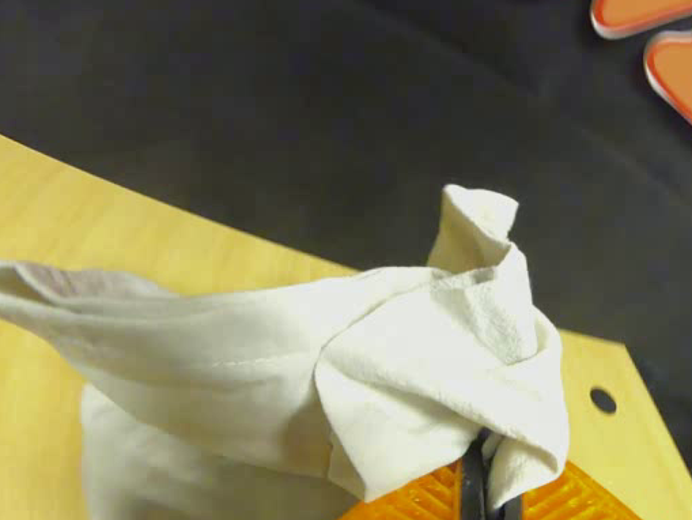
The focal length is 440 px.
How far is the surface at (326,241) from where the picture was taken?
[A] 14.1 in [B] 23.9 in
A
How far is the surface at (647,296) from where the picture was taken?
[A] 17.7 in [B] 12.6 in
B
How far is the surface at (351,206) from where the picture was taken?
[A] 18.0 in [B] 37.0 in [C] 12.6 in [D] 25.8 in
C
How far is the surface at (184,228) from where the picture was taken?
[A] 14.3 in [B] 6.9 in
A
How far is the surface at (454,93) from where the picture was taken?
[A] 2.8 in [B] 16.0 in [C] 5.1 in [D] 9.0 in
D
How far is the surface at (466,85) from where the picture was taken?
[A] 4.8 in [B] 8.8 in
B
